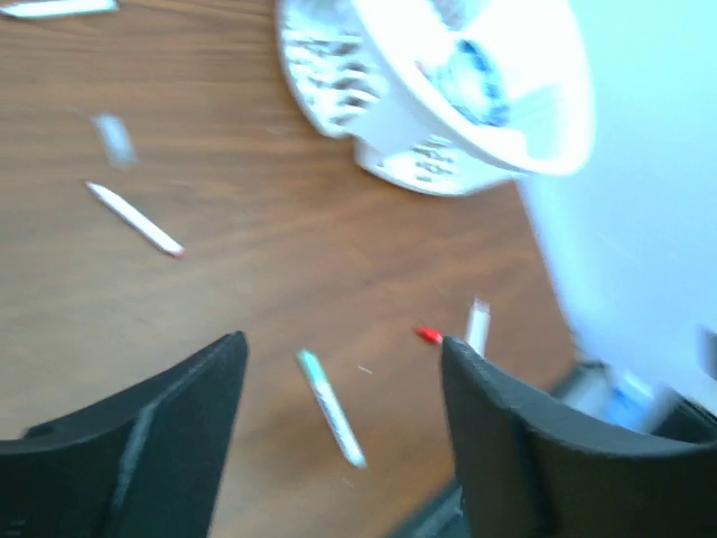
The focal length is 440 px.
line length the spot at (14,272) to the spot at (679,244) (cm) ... 79.9
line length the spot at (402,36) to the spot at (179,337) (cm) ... 45.2
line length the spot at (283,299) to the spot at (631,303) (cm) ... 60.2
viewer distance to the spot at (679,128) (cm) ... 61.5
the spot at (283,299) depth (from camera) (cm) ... 42.7
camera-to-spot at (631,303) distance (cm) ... 72.3
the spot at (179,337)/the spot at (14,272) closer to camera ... spot at (14,272)
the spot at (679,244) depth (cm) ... 65.0
